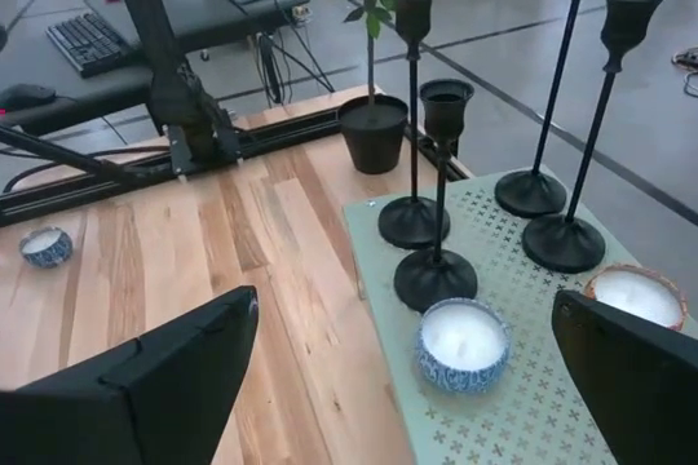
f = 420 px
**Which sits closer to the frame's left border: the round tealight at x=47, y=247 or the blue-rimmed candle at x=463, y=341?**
the round tealight

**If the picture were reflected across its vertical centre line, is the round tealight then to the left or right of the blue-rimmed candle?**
right

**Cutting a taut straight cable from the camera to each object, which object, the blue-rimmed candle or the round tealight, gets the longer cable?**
the round tealight

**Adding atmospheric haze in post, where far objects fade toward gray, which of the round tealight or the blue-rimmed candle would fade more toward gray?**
the round tealight

